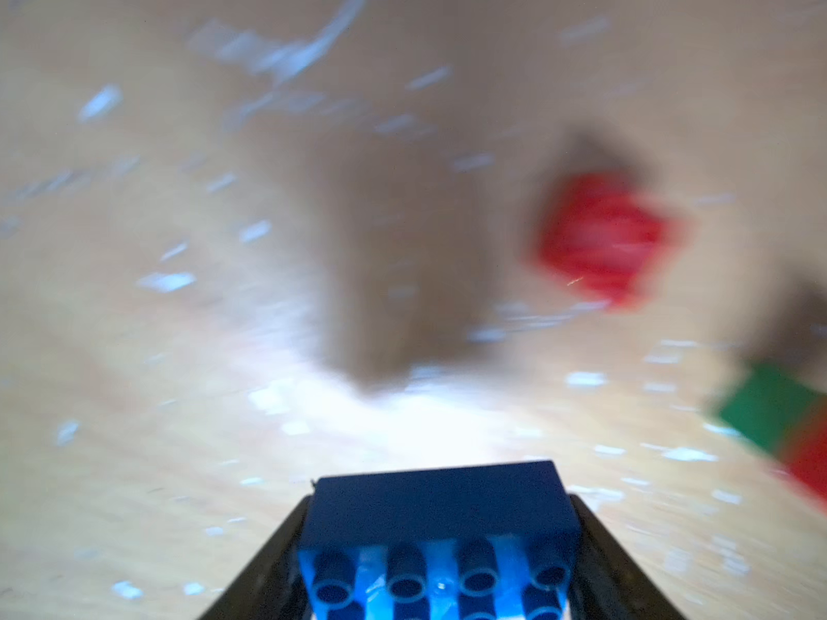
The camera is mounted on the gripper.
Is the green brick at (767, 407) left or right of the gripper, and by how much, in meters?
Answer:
The lateral shift required before the jaws line up with the green brick at (767, 407) is 0.140 meters right.
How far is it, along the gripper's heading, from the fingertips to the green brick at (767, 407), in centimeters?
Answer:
Along the tool axis, the green brick at (767, 407) sits beyond the tool tip by 5.1 centimeters.
